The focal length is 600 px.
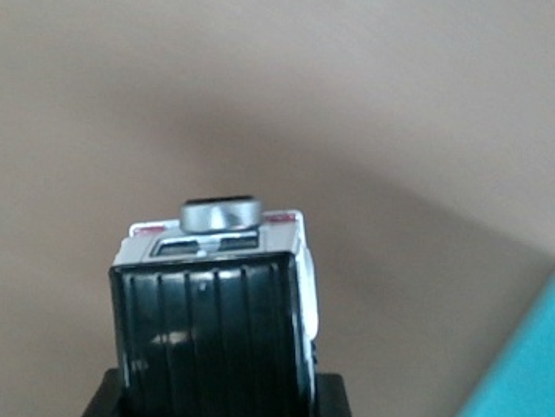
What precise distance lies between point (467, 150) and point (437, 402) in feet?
0.51

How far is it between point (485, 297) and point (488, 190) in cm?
6.4

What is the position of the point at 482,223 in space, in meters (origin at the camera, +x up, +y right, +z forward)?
(-0.008, 0.115, 0.339)

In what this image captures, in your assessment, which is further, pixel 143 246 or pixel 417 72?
pixel 417 72

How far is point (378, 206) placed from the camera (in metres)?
0.34

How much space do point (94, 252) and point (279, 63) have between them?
151 mm

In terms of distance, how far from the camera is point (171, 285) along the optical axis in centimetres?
14.1

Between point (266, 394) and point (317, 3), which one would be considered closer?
point (266, 394)

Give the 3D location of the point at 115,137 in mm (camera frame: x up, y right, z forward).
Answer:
(39, -89, 329)

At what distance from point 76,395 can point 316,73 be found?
0.24 meters

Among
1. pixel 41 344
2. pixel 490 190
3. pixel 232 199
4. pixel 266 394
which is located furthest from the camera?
pixel 41 344

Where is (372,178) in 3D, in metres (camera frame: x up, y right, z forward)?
(0.017, 0.052, 0.333)

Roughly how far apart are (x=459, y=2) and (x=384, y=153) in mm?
87

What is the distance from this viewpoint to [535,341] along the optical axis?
13.58 inches

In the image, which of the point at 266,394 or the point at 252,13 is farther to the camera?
the point at 252,13

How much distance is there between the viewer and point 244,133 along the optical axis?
12.89 inches

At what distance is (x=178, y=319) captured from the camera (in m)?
0.14

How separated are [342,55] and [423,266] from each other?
12.8 cm

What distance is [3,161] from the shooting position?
0.33 m

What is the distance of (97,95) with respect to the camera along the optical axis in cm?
32.3

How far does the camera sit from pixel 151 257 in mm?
145

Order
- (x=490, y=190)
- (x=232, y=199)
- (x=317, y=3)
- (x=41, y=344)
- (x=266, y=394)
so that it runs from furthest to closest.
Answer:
(x=41, y=344) → (x=490, y=190) → (x=317, y=3) → (x=232, y=199) → (x=266, y=394)

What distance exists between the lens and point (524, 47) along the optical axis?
0.31 m
